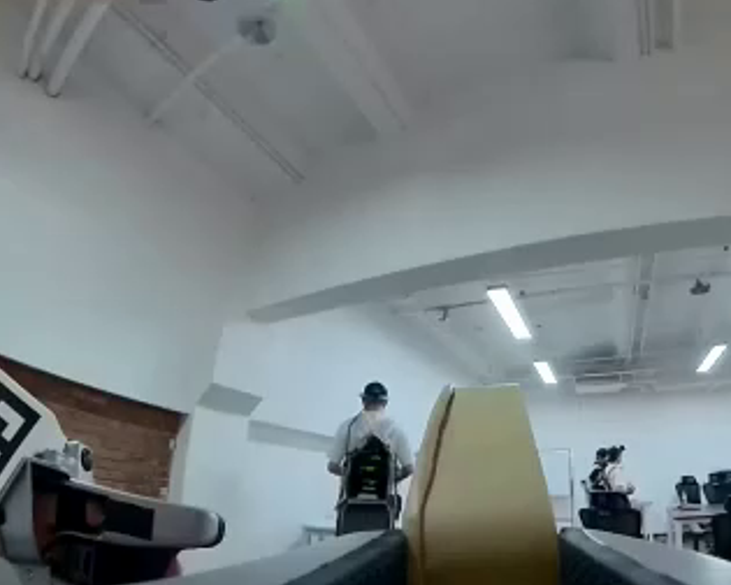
the surface at (x=516, y=75) ↔ the surface at (x=291, y=305) distance: 2.02 meters.
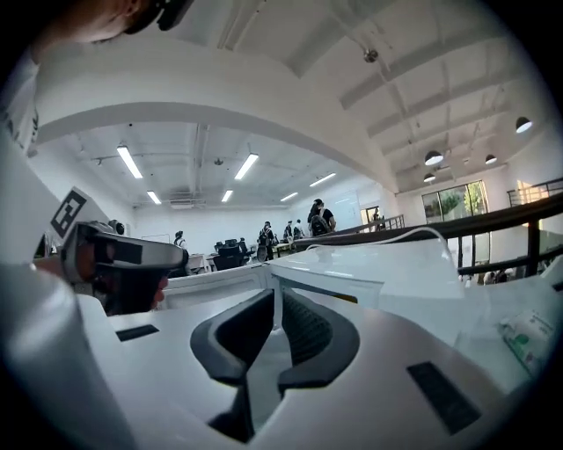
the surface at (x=355, y=143) ↔ the surface at (x=201, y=164) distance: 4.09 meters.
